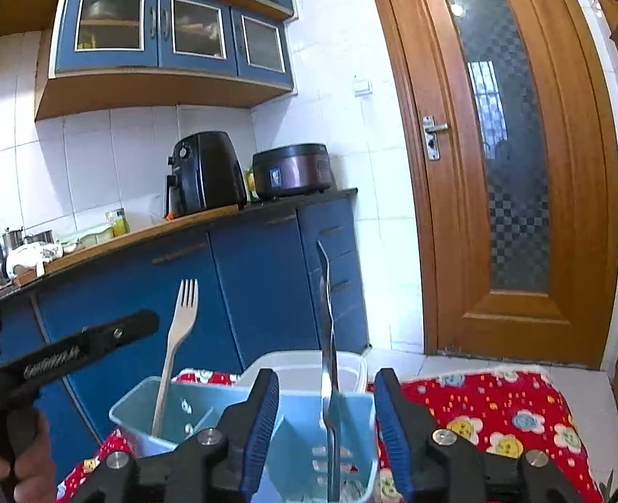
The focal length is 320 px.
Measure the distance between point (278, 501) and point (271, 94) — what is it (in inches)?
62.29

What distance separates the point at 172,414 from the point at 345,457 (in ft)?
0.488

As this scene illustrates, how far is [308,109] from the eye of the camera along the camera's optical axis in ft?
4.690

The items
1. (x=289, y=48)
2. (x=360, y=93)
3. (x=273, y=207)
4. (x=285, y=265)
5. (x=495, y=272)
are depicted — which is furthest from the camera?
(x=289, y=48)

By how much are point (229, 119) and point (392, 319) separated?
4.198ft

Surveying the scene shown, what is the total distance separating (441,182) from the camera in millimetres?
1180

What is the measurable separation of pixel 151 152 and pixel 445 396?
1302 millimetres

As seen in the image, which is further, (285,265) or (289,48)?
(289,48)

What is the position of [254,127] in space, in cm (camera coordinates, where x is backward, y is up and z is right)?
(-162.5, 67.7, -29.5)

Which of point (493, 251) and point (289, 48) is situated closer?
point (493, 251)

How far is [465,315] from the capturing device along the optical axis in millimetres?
1240

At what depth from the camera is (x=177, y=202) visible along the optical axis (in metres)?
1.022

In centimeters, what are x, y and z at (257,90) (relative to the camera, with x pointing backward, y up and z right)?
(-133.4, 74.8, -24.0)

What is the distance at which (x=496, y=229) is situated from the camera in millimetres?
1099

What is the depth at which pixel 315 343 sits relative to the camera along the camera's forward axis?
3.873 feet

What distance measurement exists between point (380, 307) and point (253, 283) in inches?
30.37

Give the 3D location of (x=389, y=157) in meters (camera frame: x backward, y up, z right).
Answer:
(-1.283, 0.404, 0.332)

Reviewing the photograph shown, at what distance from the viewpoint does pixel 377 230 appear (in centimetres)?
139.8

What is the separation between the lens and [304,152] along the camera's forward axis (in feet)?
3.929

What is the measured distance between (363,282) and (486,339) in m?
0.638

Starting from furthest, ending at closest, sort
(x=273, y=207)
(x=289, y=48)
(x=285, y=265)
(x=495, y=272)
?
(x=289, y=48) > (x=495, y=272) > (x=285, y=265) > (x=273, y=207)

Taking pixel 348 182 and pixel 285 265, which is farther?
pixel 348 182

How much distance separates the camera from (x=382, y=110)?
1.242 meters
